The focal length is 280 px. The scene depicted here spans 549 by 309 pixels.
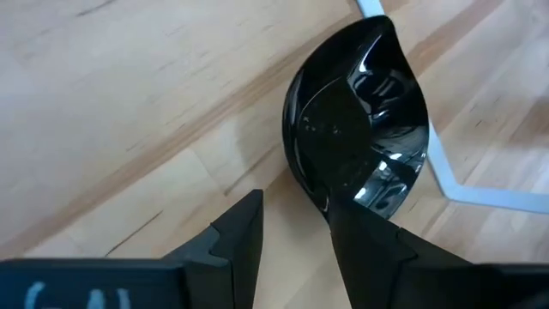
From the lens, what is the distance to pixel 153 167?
0.100 metres

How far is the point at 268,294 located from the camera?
12.2 centimetres

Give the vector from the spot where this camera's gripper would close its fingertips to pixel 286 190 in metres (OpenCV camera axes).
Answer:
(-0.005, -0.004, 0.017)

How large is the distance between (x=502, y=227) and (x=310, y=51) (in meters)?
0.217

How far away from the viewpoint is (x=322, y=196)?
11.8cm

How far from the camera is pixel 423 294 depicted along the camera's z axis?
52mm

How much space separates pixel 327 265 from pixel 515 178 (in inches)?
8.00

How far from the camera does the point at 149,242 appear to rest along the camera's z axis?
3.92 inches

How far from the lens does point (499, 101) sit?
22.0 cm

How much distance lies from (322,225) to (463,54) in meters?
0.164

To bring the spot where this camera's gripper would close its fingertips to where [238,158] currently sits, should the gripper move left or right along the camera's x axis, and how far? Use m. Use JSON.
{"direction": "left", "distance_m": 0.026}

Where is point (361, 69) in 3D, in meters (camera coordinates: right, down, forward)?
(0.038, -0.039, 0.122)

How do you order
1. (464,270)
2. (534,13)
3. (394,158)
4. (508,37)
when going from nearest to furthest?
(464,270) < (394,158) < (508,37) < (534,13)

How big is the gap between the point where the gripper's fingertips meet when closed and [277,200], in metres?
0.018

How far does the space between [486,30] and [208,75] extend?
222mm

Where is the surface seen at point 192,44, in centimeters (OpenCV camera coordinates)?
(-3.2, -4.3, 10.6)

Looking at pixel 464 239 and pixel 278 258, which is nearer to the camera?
pixel 278 258

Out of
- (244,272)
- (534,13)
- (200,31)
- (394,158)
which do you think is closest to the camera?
(244,272)

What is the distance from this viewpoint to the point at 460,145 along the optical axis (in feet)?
0.631

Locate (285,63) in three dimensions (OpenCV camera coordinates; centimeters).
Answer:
(0.4, -4.2, 12.6)

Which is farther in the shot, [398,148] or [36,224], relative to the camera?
[398,148]

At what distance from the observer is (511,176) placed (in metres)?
0.229

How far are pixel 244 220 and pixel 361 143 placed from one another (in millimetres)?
71

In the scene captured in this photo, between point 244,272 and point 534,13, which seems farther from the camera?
point 534,13

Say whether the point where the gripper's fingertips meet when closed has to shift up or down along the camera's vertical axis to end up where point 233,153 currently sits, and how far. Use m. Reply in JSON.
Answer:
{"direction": "up", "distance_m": 0.021}

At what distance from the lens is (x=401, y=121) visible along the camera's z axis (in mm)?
128

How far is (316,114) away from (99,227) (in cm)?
9.1
